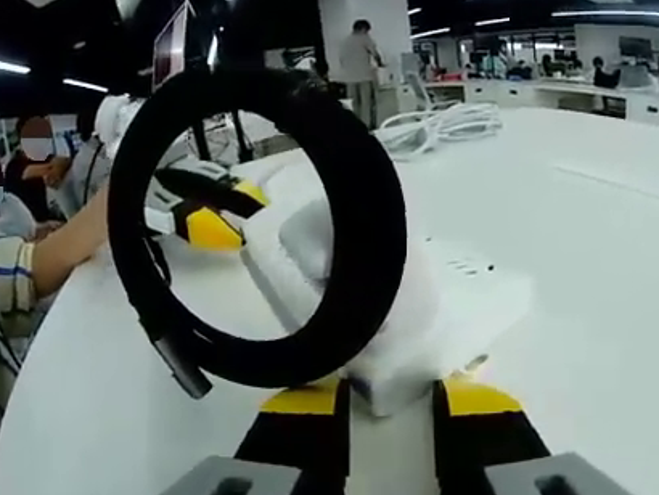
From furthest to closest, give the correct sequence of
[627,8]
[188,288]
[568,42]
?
[568,42] > [627,8] > [188,288]

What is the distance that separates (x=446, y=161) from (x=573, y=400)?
0.36 m

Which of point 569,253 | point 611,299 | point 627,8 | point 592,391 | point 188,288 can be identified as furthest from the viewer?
point 627,8

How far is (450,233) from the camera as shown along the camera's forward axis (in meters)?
0.23

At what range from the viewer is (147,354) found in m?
0.18

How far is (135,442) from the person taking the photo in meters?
0.12

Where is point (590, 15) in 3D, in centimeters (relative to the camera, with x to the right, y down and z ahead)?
(366.5, -350.0, 298.3)

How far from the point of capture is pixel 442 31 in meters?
4.53

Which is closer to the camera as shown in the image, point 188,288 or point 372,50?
point 188,288

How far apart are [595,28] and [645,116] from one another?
3.53 metres

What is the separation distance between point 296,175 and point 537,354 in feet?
1.35

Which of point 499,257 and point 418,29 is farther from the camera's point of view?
point 418,29

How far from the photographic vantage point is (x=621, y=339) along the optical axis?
107 mm

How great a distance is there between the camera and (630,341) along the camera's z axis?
0.339 ft

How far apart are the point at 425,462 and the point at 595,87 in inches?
114.81

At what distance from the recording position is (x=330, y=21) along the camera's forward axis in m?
4.26

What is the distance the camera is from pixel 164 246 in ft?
1.10

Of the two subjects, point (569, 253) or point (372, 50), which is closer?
point (569, 253)

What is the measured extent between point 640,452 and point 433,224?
0.708 ft

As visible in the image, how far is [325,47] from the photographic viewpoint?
15.043ft

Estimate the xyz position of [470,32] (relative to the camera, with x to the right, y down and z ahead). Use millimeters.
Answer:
(2162, -3561, 4415)

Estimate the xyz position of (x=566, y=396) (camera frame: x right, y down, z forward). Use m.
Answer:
(0.087, 0.059, 0.097)

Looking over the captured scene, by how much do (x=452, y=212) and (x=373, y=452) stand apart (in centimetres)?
21.1
